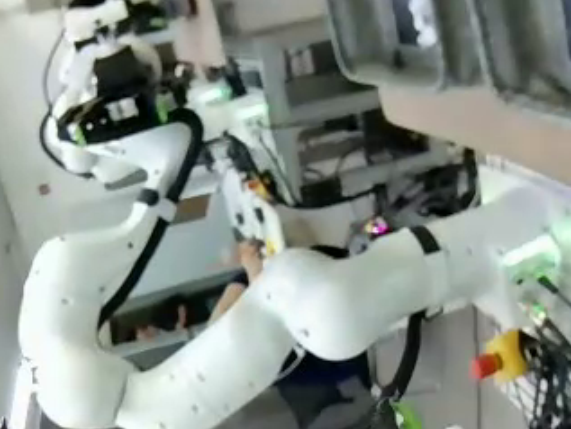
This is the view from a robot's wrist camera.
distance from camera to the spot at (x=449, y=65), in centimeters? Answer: about 61.7cm
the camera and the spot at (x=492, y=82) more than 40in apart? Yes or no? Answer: no
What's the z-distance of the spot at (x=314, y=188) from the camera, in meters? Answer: about 2.535m
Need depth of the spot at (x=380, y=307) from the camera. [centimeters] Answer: about 80.6cm
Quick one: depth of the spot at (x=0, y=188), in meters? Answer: about 5.492m
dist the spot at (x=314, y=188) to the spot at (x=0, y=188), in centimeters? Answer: about 396.3cm
